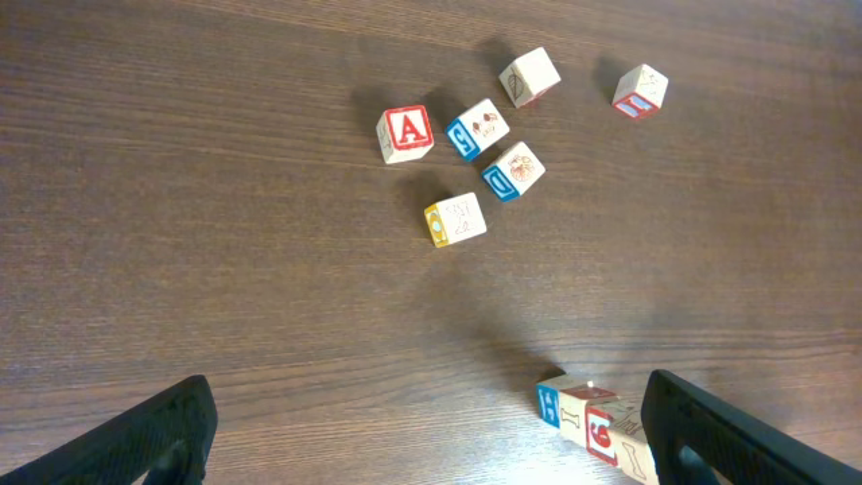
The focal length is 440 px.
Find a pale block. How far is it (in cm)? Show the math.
Pixel: (516, 170)
Opposite edges: (494, 190), (534, 154)
Apparent size = √((534 - 494)² + (190 - 154)²) = 54 px
Real size ≈ 4.1 cm
Depth = focal length × real size / apparent size = 440 × 4.1 / 54 = 33.4 cm
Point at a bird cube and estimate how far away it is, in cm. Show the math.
Pixel: (477, 128)
Opposite edges: (455, 146), (499, 112)
Apparent size = √((499 - 455)² + (146 - 112)²) = 56 px
Real size ≈ 4.1 cm
Depth = focal length × real size / apparent size = 440 × 4.1 / 56 = 32.2 cm
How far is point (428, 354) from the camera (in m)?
0.319
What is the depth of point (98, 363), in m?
0.256
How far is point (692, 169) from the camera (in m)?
0.429
